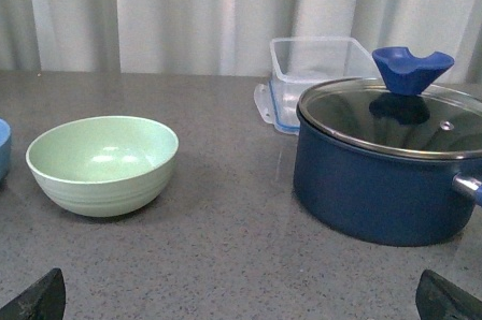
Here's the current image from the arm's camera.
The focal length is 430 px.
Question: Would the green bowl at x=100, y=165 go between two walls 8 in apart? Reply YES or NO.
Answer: YES

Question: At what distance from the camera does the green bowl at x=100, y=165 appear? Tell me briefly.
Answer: The range from the camera to the green bowl at x=100, y=165 is 17.5 in.

